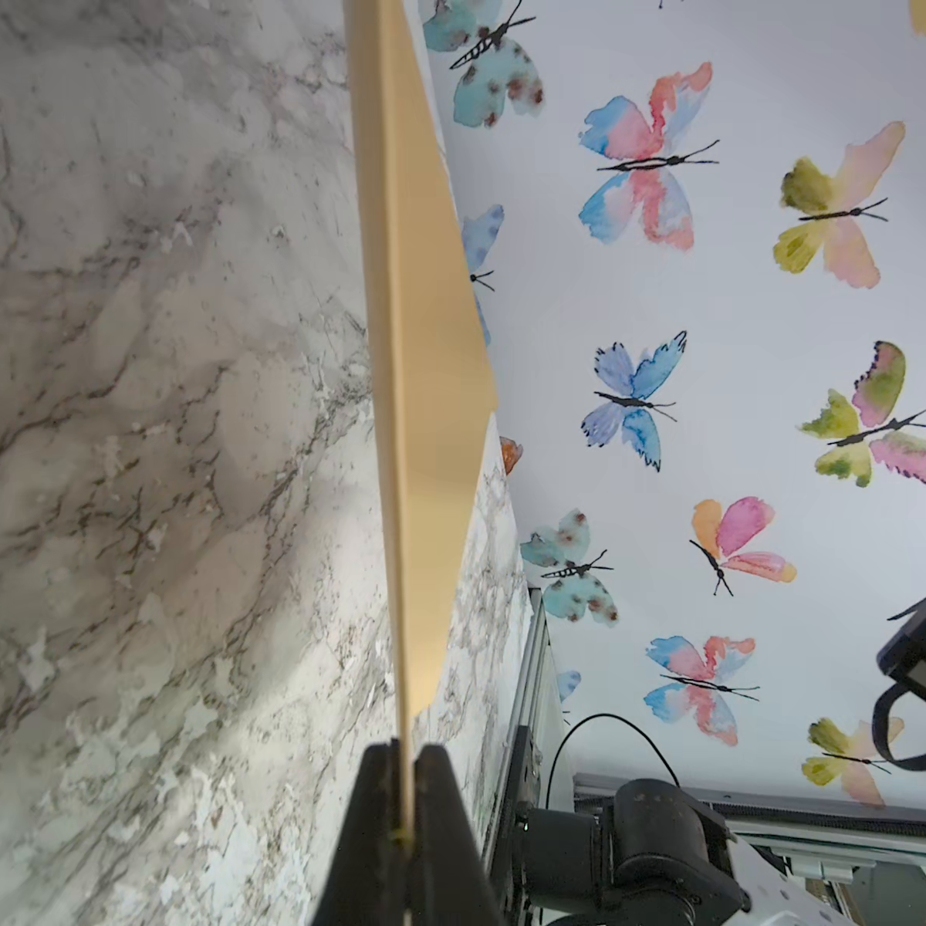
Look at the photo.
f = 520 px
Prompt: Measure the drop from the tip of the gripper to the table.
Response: 3.2 in

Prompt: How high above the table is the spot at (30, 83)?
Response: 0.0 in

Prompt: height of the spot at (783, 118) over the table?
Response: 11.3 in

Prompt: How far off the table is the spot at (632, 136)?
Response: 6.6 in

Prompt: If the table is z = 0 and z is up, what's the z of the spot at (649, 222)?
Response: 6.9 in

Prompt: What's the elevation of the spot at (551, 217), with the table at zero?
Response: 3.3 in

